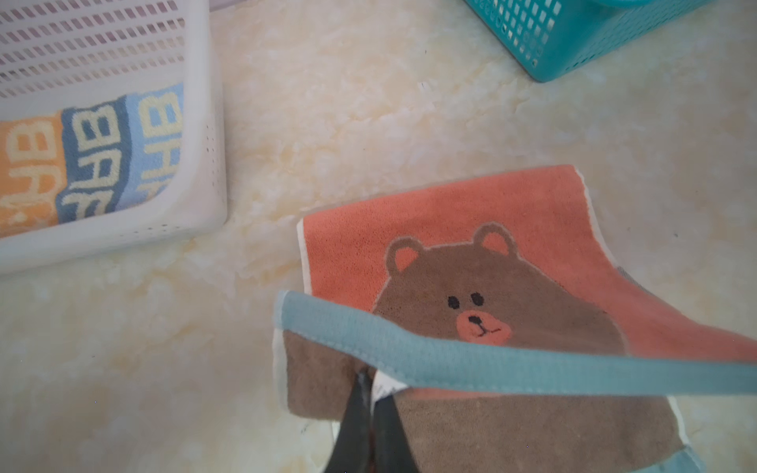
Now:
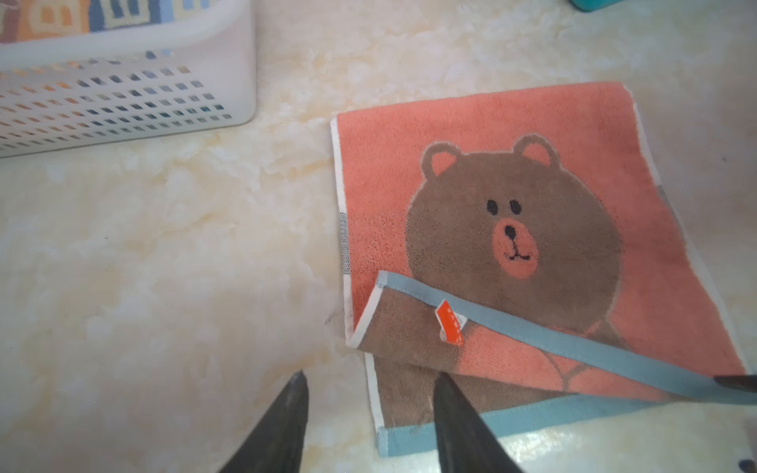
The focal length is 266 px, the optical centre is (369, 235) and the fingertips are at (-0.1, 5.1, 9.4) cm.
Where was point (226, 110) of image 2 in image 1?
[199, 229]
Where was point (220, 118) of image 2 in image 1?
[193, 232]
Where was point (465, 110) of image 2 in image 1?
[424, 204]
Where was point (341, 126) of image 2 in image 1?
[306, 231]
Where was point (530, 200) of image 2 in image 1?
[491, 291]
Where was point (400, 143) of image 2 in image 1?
[364, 241]
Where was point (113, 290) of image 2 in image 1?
[103, 412]
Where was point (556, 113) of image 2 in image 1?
[513, 201]
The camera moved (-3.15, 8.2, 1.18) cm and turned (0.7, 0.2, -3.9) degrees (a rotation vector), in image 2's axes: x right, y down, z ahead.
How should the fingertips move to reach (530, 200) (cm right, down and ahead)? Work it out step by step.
In image 1: (491, 291)
Lens distortion: small
With the camera's turn undone = (491, 291) rotated by (-0.7, -0.2, 3.9) degrees = (486, 302)
Shift in y = 302 - 200 = 102 px
Pixels from centre = 302 - 235 = 67 px
Depth = (focal length · move down - pixels from centre · move ahead) / shift = (266 · 8.2 - 67 · 1.18) / 102 = (2181.2 - 79.06) / 102 = 2102.14 / 102 = 20.6 cm
Right of the camera = (x - centre x) · depth / focal length = (530 - 369) · 20.6 / 266 = 12.5 cm
Down from the camera = (y - centre y) · depth / focal length = (200 - 235) · 20.6 / 266 = -2.7 cm
From the fingertips = (right, down, depth) - fingertips = (12.5, -2.7, 20.6) - (-0.1, 5.1, 9.4) = (12.6, -7.8, 11.2) cm
Between the fingers? no
